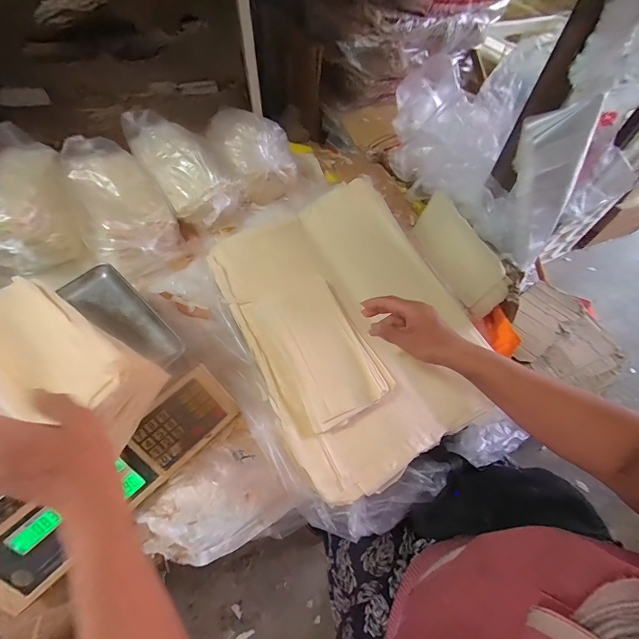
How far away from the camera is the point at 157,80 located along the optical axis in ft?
3.571

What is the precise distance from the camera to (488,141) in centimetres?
60.2

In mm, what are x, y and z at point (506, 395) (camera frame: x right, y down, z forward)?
(212, 86, 364)

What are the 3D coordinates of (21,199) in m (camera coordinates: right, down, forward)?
(-0.554, -0.222, 0.596)

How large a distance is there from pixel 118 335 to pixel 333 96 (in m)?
0.885

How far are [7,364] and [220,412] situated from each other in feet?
0.811

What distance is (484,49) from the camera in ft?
3.178

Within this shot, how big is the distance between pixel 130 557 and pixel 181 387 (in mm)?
238

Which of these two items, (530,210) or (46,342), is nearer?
(46,342)

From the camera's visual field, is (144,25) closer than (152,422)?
No

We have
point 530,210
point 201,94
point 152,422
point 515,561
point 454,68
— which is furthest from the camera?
point 201,94

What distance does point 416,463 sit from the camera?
0.479 m

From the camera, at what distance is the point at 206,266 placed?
24.77 inches

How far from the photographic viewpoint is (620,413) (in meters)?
0.323

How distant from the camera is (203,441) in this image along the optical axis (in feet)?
1.527

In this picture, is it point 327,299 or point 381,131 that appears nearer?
point 327,299

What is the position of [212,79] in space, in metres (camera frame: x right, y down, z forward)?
(-0.370, -0.826, 1.108)

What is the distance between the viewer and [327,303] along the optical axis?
0.554 m

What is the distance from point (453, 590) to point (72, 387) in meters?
0.428

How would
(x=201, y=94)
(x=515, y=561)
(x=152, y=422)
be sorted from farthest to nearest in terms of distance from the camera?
(x=201, y=94)
(x=152, y=422)
(x=515, y=561)

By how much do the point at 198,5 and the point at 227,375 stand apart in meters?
1.143

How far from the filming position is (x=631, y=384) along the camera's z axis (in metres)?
1.065

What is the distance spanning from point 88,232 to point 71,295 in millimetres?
168
